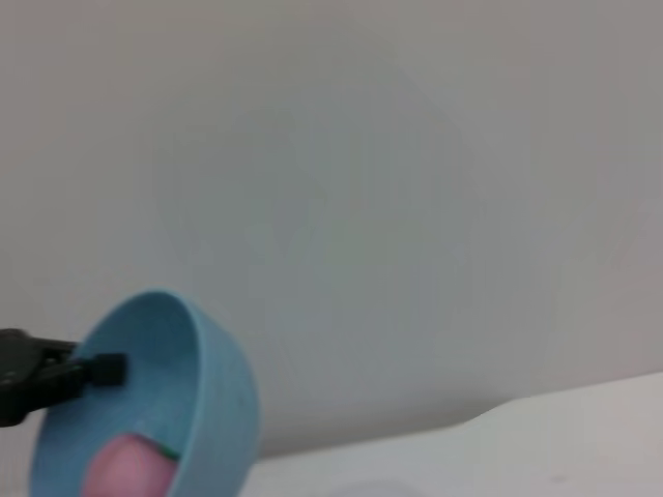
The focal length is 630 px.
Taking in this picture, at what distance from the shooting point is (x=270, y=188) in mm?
487

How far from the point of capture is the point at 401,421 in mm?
539

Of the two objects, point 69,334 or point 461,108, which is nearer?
point 461,108

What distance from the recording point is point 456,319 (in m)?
0.494

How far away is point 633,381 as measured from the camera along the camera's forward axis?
0.471m

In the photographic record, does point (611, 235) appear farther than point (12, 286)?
No

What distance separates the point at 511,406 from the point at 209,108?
0.330m

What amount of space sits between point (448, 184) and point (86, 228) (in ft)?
1.024

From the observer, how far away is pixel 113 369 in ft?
1.235

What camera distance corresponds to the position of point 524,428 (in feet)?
1.539

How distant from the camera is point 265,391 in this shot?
56.8 centimetres

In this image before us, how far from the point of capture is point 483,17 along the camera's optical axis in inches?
15.79

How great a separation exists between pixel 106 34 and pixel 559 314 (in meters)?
0.396

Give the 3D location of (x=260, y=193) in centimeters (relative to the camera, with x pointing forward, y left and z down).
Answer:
(49.1, 6.1, -4.5)

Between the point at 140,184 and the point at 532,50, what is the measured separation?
0.315 meters

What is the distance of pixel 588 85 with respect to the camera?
0.403 m

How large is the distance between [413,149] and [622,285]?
7.00 inches

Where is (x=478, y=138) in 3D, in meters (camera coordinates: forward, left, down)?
(0.434, -0.096, -0.077)

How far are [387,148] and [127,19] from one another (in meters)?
0.211

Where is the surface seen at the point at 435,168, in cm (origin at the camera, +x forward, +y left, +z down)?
(44.9, -7.0, -5.9)
